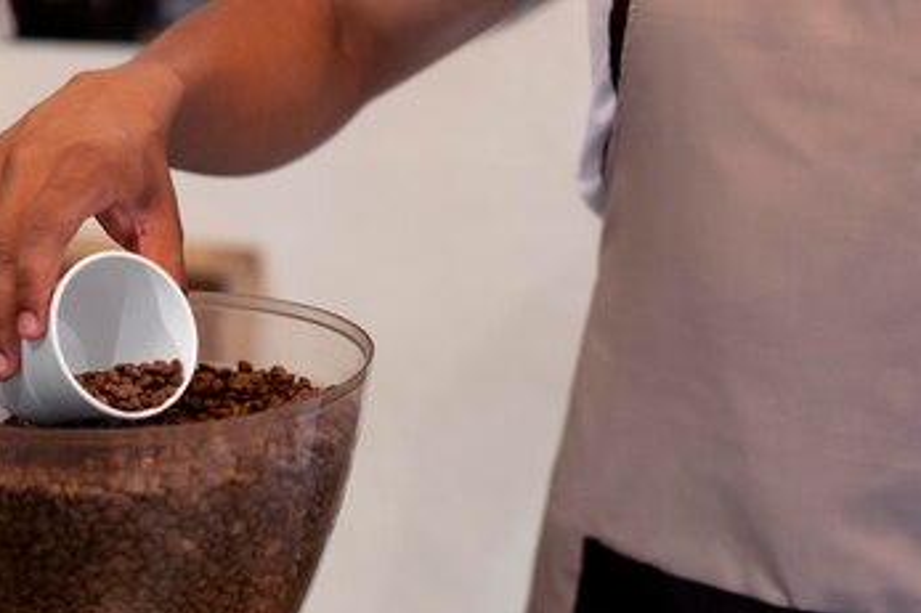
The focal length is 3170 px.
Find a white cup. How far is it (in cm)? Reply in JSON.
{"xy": [102, 338], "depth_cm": 135.6}
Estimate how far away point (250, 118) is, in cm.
161.5
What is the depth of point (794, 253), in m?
1.633
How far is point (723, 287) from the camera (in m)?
1.658
